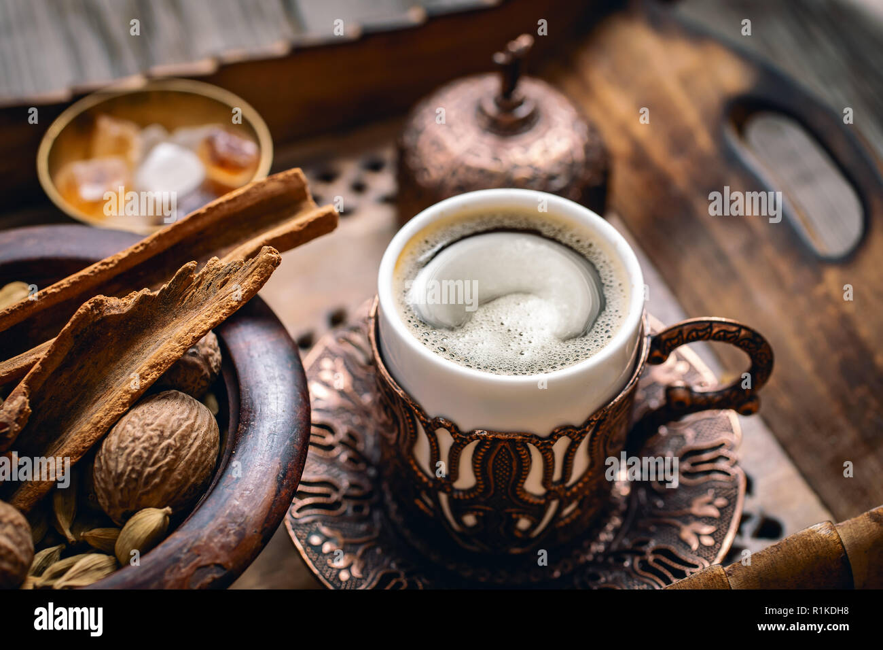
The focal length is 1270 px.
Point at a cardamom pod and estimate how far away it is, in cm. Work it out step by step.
Location: (65, 509)
Edges: (68, 542), (71, 473)
Apparent size = sqrt((71 - 68)^2 + (542 - 473)^2) = 69 px
Physical size: about 1.5 cm
Depth = focal length * physical size / apparent size = 1270 * 1.5 / 69 = 27.6 cm
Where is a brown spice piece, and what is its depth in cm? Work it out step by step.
Location: (157, 456)
Edges: (102, 508), (206, 408)
Apparent size = sqrt((206 - 102)^2 + (508 - 408)^2) = 144 px
Physical size: about 3.1 cm
Depth = focal length * physical size / apparent size = 1270 * 3.1 / 144 = 27.3 cm
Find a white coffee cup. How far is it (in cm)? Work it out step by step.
Location: (509, 391)
Edges: (380, 340), (639, 332)
Apparent size = sqrt((639 - 380)^2 + (340 - 332)^2) = 259 px
Physical size: about 5.7 cm
Depth = focal length * physical size / apparent size = 1270 * 5.7 / 259 = 27.9 cm
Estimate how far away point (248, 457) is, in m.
0.269
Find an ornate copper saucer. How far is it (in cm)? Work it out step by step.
Location: (596, 561)
Edges: (303, 483), (741, 508)
Apparent size = sqrt((741 - 303)^2 + (508 - 483)^2) = 439 px
Physical size: about 11.2 cm
Depth = focal length * physical size / apparent size = 1270 * 11.2 / 439 = 32.4 cm
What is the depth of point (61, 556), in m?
0.273
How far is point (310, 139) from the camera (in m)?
0.432
